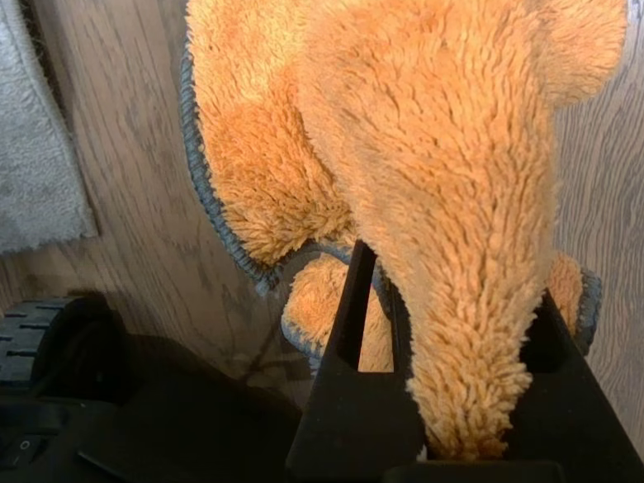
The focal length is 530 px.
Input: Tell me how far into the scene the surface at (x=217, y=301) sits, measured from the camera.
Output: Around 54.9 centimeters
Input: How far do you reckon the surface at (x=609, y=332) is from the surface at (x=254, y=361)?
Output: Around 37.3 centimeters
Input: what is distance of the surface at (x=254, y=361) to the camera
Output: Around 57.4 centimeters
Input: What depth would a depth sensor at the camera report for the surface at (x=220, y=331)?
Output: Around 56.5 centimeters
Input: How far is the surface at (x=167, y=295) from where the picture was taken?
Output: Around 55.5 centimeters
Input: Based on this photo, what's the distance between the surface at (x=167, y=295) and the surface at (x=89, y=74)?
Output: Around 21.9 centimeters
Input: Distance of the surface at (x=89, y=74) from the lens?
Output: Around 46.4 centimeters
